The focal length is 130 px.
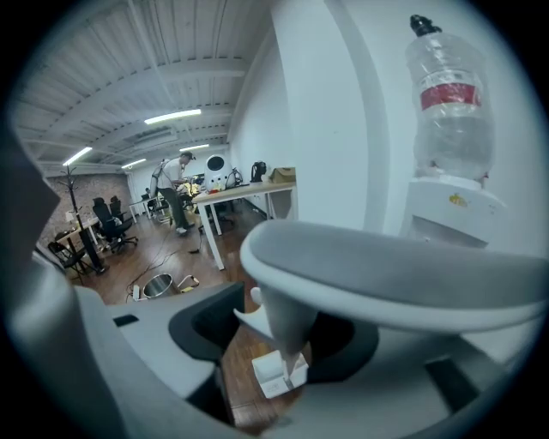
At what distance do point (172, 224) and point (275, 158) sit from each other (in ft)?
10.10

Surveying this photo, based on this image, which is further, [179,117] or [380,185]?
[179,117]

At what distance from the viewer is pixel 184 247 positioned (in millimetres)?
1706

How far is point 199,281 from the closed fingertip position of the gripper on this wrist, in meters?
1.32

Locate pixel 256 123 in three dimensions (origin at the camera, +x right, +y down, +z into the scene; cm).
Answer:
(-29.4, -160.0, 191.4)

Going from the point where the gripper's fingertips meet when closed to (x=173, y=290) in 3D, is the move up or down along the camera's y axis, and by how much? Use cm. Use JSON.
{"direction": "down", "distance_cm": 47.2}

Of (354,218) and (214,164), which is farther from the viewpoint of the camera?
(214,164)

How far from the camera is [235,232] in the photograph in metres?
2.05

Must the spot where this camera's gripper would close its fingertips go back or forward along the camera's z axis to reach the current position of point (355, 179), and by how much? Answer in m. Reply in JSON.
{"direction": "forward", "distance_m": 0.376}

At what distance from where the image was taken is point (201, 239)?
75.40 inches

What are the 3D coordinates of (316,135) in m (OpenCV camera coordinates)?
(0.233, -0.438, 0.615)

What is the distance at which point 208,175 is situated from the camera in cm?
121.8

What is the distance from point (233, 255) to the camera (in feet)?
4.75

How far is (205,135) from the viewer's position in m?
4.27

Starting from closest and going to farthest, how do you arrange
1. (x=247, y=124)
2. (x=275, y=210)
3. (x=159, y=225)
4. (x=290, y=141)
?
(x=290, y=141) → (x=275, y=210) → (x=247, y=124) → (x=159, y=225)

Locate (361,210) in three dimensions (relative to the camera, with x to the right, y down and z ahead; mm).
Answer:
(379, -25, 490)

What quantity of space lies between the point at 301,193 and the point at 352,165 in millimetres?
428

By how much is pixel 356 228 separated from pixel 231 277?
3.623 feet

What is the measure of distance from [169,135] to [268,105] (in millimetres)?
3958

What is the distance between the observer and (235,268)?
1.23 m

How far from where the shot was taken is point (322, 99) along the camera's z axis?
19.28 inches

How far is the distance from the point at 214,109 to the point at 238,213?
303.2 cm

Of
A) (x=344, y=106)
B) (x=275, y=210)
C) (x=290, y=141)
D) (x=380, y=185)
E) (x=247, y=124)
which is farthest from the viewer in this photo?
(x=247, y=124)

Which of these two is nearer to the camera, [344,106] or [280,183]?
[344,106]

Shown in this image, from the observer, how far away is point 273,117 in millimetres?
1384

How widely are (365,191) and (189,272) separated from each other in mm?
1653

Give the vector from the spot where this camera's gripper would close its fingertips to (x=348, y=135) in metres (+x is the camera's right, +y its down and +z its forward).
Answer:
(0.326, -0.397, 0.339)
